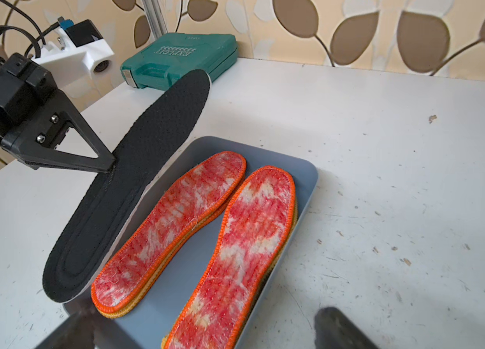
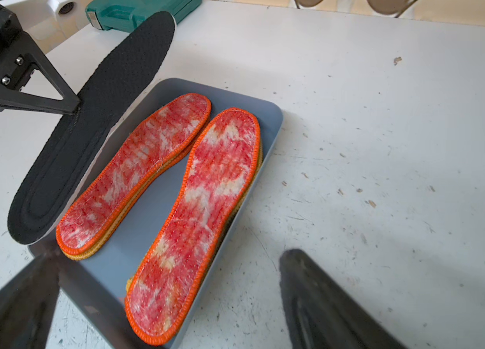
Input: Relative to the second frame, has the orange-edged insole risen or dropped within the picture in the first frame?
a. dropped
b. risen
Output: a.
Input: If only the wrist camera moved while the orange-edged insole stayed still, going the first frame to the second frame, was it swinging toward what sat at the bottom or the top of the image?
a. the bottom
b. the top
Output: a.
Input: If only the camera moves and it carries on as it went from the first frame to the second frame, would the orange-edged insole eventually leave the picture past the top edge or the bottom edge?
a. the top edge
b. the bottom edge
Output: a.
